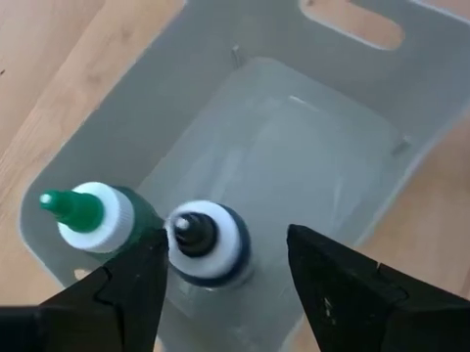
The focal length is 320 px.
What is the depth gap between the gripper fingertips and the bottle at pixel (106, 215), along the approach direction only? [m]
0.009
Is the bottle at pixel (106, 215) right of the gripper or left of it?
left
